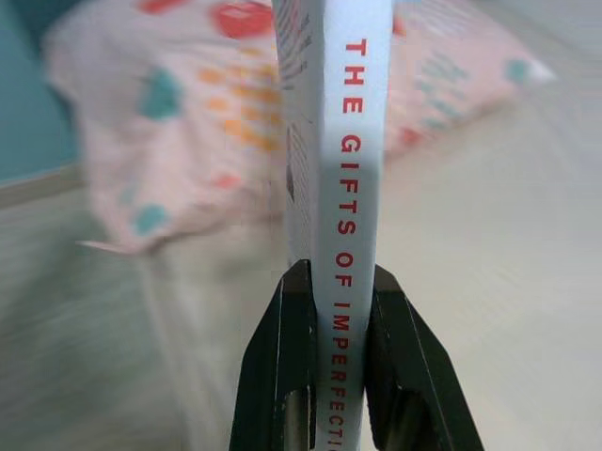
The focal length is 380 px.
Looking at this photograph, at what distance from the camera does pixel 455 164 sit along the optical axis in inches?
19.05

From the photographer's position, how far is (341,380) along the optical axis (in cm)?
8.1

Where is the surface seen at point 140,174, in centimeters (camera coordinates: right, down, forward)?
(-13.5, -4.2, 32.3)

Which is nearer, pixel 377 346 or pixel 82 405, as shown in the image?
pixel 377 346

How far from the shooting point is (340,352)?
0.258 feet

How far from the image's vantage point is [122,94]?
35.3 cm

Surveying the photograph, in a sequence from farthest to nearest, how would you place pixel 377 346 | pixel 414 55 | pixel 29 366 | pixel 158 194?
pixel 29 366, pixel 414 55, pixel 158 194, pixel 377 346

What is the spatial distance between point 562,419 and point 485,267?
0.14 meters

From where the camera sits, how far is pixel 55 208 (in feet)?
2.91

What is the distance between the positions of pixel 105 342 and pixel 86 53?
0.65 metres

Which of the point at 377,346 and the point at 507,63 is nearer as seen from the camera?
the point at 377,346

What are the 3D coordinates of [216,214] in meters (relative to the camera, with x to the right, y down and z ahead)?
(-0.075, -0.008, 0.342)

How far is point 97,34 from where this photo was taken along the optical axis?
0.39 metres

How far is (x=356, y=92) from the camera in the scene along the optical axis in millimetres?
68

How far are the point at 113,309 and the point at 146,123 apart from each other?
0.65 meters

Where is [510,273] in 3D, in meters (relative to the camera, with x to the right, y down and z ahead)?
(0.209, 0.050, 0.388)

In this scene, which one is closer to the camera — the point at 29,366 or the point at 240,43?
the point at 240,43

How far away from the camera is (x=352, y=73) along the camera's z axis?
0.07 meters

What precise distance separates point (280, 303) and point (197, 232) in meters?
0.29

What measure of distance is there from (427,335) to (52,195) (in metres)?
1.03

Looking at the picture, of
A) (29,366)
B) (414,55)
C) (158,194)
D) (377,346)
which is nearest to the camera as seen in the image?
(377,346)

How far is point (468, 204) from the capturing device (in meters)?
0.44

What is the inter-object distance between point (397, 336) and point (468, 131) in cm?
53.1
